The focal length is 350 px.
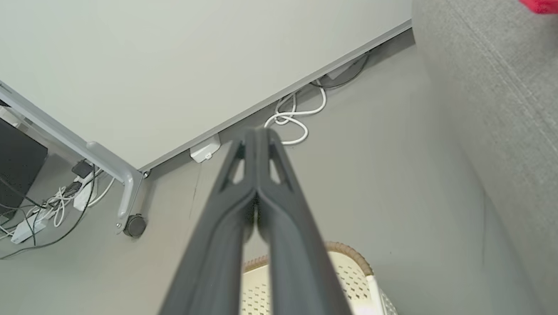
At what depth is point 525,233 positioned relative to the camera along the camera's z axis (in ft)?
0.790

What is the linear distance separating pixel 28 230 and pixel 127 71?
1092mm

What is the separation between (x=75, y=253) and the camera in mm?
1129

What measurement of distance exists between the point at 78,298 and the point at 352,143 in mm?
868

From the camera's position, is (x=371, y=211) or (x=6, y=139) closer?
(x=371, y=211)

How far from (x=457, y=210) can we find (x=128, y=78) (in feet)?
2.400

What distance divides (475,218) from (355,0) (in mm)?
458

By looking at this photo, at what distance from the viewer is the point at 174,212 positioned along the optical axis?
37.46 inches

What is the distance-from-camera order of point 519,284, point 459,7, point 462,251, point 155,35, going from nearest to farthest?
1. point 459,7
2. point 519,284
3. point 462,251
4. point 155,35

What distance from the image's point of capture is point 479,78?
264 mm

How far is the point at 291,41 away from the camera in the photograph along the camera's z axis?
75.2 centimetres

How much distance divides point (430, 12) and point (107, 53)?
0.686m

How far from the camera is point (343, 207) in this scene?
663 mm

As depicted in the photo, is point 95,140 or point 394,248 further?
point 95,140

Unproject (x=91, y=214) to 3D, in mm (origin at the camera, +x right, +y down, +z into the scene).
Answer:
(-672, 205, 1230)

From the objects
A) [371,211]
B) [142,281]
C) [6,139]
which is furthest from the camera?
[6,139]

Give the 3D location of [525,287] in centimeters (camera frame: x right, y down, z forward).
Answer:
(30.4, 16.0, 45.4)

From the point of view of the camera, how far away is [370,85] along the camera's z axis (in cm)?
80.1

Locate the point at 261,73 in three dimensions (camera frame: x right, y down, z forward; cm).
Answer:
(-4.2, -20.0, 81.2)

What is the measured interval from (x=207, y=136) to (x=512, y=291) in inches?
29.02

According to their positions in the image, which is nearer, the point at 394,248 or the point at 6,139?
the point at 394,248

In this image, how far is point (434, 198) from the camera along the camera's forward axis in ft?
1.896

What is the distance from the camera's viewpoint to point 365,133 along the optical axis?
0.735m
